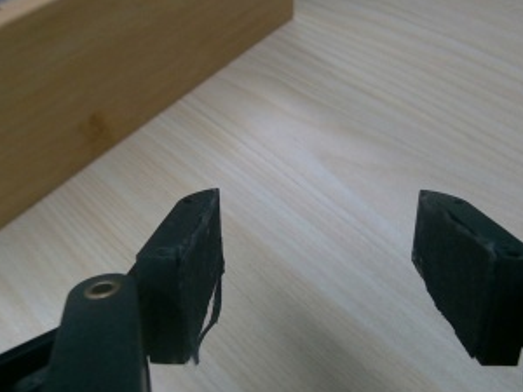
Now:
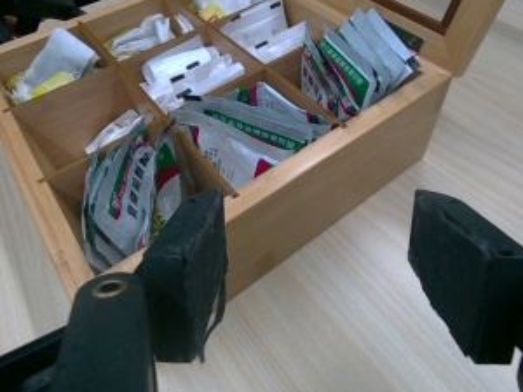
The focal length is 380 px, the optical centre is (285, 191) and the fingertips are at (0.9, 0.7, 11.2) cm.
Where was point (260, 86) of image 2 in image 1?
out of view
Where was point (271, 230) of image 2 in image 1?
[79, 76]
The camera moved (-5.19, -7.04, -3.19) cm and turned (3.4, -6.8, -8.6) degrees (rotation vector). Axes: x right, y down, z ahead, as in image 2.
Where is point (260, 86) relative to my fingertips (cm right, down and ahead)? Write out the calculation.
Same point in image 1: out of view, so can't triangulate
Depth: about 22.6 cm
Right of the camera = (x - centre x) * depth / focal length = (260 - 285) * 22.6 / 380 = -1.5 cm
Down from the camera = (y - centre y) * depth / focal length = (86 - 191) * 22.6 / 380 = -6.2 cm
Offset = (right, down, depth) - fingertips = (-1.5, -6.2, 22.6) - (0.9, 0.7, 11.2) = (-2.4, -6.9, 11.4) cm
Between the fingers? no
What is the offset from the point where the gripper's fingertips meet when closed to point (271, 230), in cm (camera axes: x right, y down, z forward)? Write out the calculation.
Same point in image 1: (79, 76)
Lens distortion: small
Corrected for the turn = (79, 76) rotated by (-3.4, 6.8, 8.6) degrees = (153, 81)
Parallax in y = 81 - 230 = -149 px
Pixels from centre = 81 - 191 = -110 px
Depth = (focal length * move down - pixels from centre * move ahead) / parallax = (380 * (-7.04) - (-110) * (-3.19)) / (-149) = (-2675.2 - 350.9) / (-149) = -3026.1 / (-149) = 20.3 cm
Right of the camera = (x - centre x) * depth / focal length = (271 - 285) * 20.3 / 380 = -0.7 cm
Down from the camera = (y - centre y) * depth / focal length = (230 - 191) * 20.3 / 380 = 2.1 cm
Offset = (right, down, depth) - fingertips = (-0.7, 2.1, 20.3) - (0.9, 0.7, 11.2) = (-1.6, 1.4, 9.1) cm
Between the fingers? no
